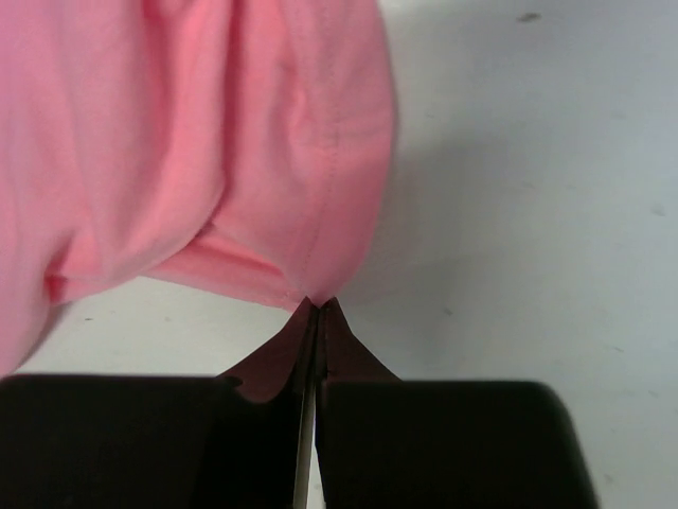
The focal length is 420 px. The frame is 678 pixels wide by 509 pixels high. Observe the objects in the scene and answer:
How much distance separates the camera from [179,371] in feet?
0.61

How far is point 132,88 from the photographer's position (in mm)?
119

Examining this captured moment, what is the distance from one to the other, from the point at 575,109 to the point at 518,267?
2.10 inches

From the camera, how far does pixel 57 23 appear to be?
0.11 m

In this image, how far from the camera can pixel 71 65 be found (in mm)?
118

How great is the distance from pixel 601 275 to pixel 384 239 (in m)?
0.08

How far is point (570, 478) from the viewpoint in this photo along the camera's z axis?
2.9 cm

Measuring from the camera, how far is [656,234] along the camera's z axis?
13.3 centimetres

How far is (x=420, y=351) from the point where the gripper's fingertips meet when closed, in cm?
4.8

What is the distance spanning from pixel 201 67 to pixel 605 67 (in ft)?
0.36

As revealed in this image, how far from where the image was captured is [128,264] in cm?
14.8

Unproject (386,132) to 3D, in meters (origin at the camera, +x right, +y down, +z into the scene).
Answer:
(0.014, -0.039, 0.124)

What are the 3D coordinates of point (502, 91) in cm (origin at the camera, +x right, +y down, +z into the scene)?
(4.6, -4.7, 11.6)

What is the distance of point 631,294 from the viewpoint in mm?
145

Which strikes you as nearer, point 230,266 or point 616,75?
point 616,75

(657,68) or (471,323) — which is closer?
(657,68)

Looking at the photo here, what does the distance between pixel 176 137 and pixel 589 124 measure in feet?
0.40

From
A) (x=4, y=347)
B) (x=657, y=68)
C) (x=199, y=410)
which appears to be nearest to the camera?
(x=199, y=410)

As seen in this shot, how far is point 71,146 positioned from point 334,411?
5.56 inches

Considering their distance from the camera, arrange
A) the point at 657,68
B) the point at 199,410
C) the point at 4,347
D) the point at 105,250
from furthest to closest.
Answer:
the point at 4,347
the point at 105,250
the point at 657,68
the point at 199,410

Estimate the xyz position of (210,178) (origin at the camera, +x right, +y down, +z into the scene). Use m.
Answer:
(-0.041, -0.026, 0.130)

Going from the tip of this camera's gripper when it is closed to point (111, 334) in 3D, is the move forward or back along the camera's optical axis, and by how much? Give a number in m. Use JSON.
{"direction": "forward", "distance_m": 0.030}

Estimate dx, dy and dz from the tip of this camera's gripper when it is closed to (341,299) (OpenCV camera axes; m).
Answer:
(0.007, -0.002, 0.008)

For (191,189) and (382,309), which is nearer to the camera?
(191,189)

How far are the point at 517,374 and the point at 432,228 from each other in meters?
0.08

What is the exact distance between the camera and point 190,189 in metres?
0.13

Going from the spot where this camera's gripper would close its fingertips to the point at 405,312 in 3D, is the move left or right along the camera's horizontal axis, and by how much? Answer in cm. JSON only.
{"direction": "right", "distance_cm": 3.1}
